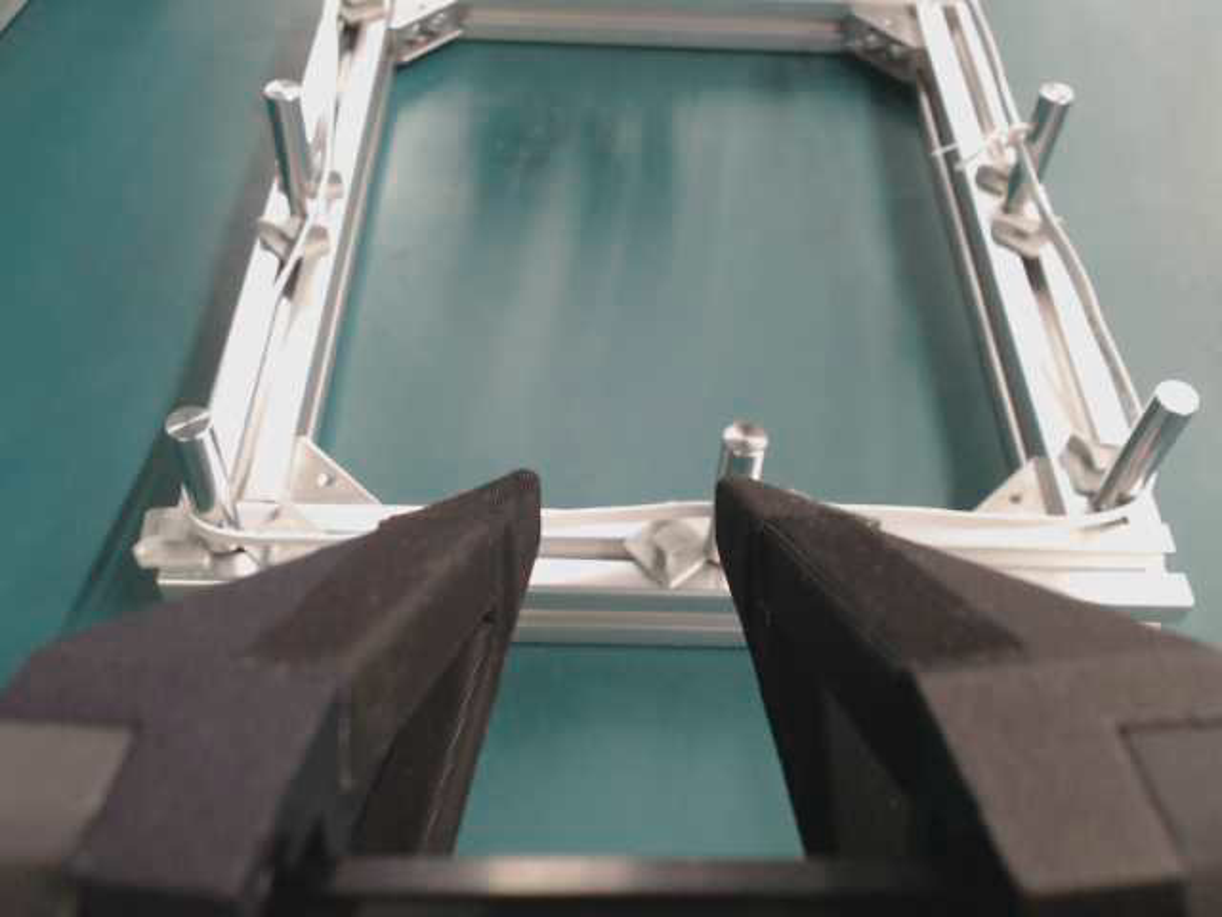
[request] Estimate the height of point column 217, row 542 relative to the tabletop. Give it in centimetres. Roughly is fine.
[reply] 3
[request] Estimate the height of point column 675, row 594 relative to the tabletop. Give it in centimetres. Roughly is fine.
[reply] 3
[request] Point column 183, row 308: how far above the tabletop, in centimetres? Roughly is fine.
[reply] 0
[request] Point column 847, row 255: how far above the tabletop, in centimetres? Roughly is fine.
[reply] 0
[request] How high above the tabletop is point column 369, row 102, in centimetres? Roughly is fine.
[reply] 2
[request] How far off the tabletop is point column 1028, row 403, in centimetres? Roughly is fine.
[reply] 2
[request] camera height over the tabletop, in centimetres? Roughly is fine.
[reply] 32
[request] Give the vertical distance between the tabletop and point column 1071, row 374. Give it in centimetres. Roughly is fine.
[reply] 2
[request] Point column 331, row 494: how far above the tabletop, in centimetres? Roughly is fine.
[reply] 2
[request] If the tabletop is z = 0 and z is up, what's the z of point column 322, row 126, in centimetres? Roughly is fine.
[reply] 2
